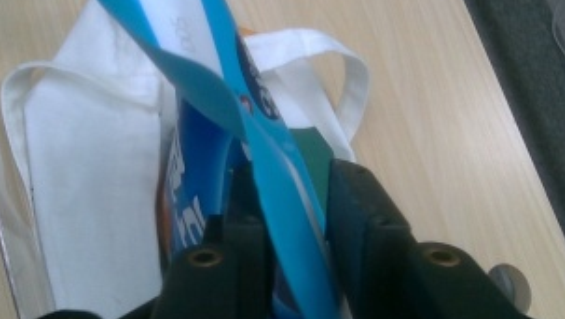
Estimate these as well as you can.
The white cloth bag @ (97, 183) or the point at (551, 43), farther from camera? Reply in plain English. That would be the point at (551, 43).
For this image, determine the depth of the point at (248, 21). Roughly is fine. Reply in plain English. Close to 36cm.
What's the z-distance of the point at (524, 96) from the camera? Roughly is fine. Reply in plain English. I'd estimate 111cm.
